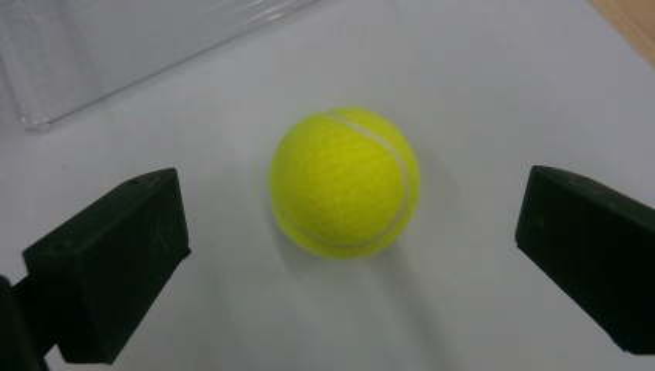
A gripper closing on the tennis ball near x=345, y=181 needs an opening of about 0.062 m.
The tennis ball near x=345, y=181 has a depth from the camera of 0.124 m.
